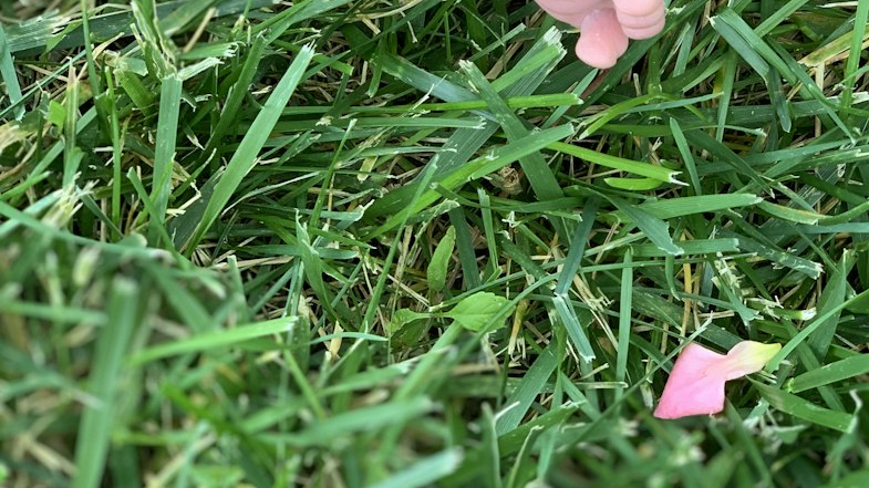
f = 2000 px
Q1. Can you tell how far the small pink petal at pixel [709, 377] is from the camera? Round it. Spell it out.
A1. Forty-three centimetres

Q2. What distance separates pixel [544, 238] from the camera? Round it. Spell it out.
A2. Forty-six centimetres

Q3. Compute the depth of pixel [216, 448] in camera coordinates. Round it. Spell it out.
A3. Forty-two centimetres

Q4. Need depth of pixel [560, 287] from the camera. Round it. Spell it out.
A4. Forty-four centimetres

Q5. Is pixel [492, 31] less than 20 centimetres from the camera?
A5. No

